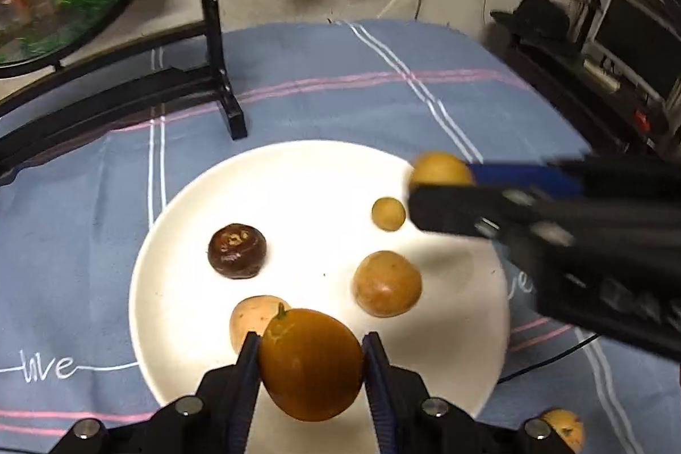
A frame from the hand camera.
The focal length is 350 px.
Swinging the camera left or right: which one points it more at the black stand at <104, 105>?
left
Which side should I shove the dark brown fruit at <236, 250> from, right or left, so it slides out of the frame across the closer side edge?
right
